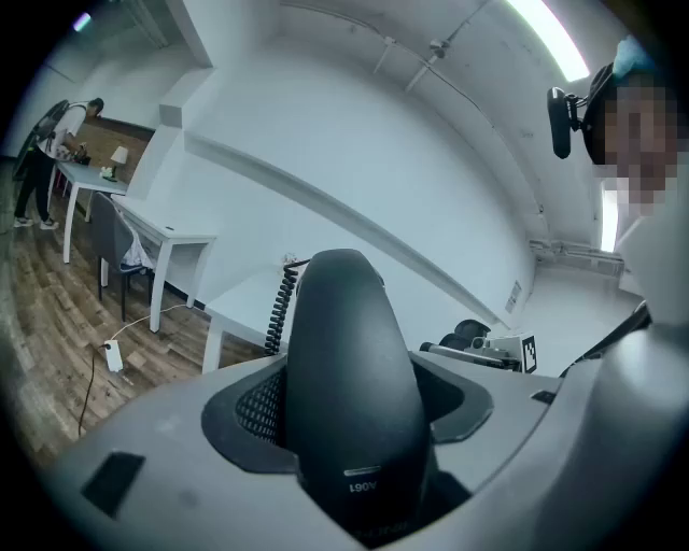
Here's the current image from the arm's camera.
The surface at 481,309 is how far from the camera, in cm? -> 203.8 cm
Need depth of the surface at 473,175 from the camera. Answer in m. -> 1.475 m
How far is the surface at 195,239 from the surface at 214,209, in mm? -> 409 mm
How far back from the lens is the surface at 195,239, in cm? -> 86.7 cm
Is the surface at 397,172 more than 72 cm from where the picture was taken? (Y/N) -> Y
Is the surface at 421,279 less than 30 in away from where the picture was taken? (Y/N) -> N
